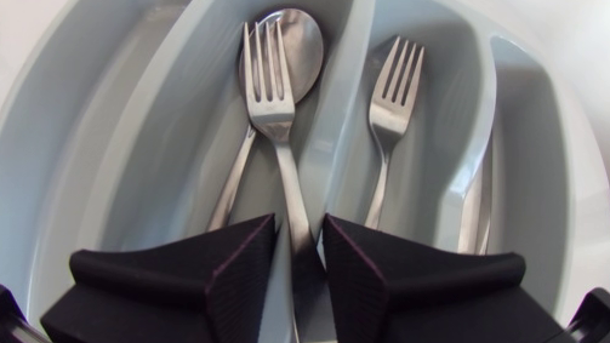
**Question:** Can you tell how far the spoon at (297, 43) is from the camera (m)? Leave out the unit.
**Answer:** 0.146

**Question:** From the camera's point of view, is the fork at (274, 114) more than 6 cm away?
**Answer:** Yes

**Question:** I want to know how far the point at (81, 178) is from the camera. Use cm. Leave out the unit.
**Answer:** 11.5

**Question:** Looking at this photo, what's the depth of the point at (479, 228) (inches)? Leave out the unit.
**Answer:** 6.2

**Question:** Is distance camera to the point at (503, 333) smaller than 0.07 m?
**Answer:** Yes

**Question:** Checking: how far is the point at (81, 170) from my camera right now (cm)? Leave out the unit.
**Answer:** 11.6

